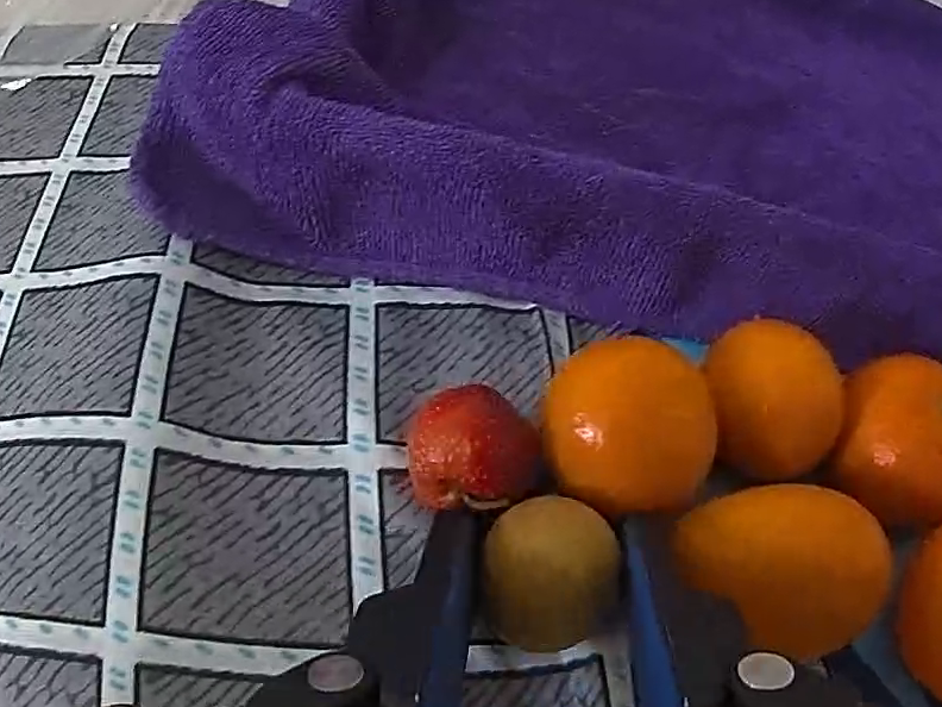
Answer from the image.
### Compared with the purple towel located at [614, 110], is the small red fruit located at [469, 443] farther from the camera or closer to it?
closer

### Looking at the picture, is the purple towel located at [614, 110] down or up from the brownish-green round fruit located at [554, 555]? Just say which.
up

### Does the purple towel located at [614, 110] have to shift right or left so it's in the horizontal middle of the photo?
left

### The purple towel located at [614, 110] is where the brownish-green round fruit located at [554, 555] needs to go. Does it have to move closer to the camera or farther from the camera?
farther

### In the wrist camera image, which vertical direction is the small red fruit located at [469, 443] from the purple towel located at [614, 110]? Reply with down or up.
down

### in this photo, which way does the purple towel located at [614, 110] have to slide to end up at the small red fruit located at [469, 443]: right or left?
left

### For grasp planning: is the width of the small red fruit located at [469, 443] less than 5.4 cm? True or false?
True.

